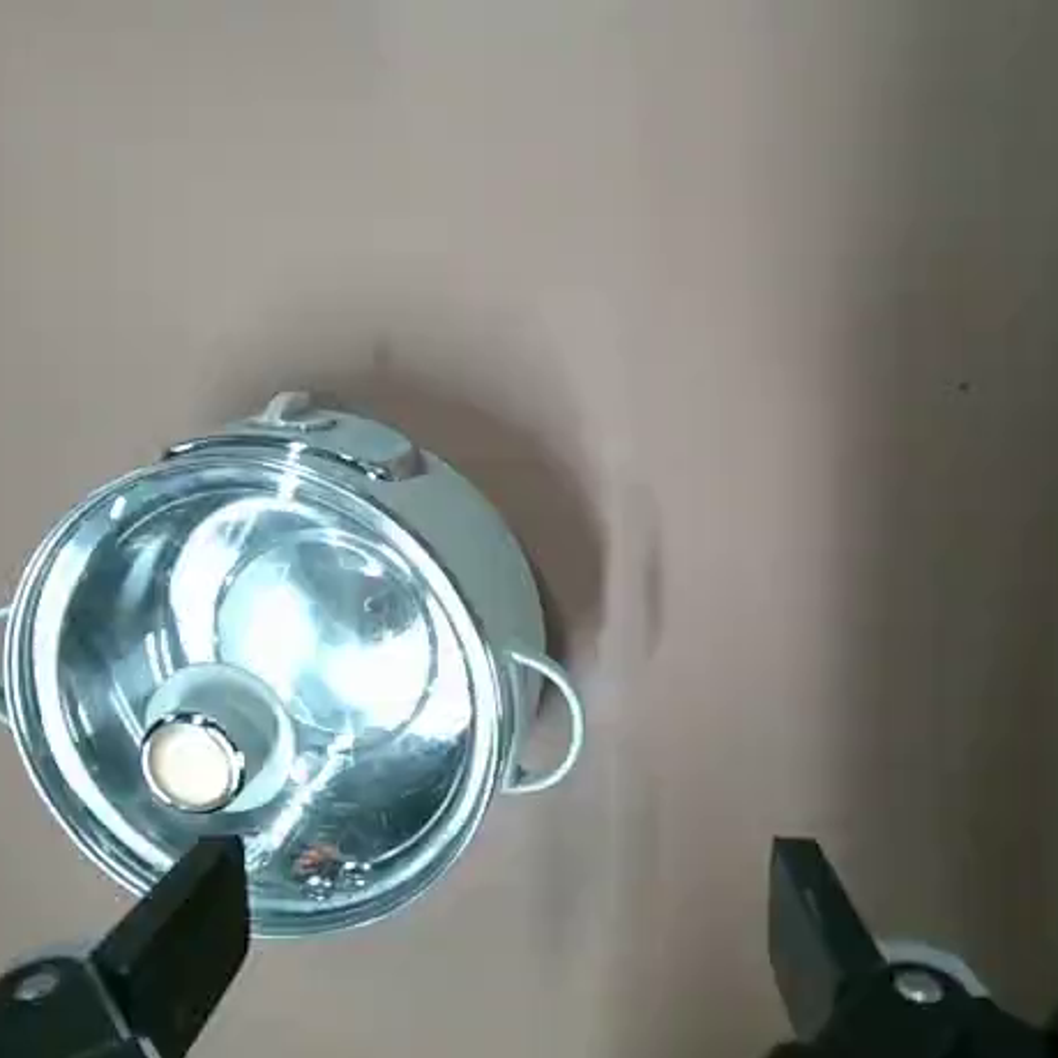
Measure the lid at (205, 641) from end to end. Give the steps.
Real size ≈ 24.5 cm
Edge pixels: (88, 502), (417, 891)
Size in the image = √((417 - 88)² + (891 - 502)²) = 509 px
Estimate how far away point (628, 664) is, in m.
0.538
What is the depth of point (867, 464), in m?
0.494
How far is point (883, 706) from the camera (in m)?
0.524
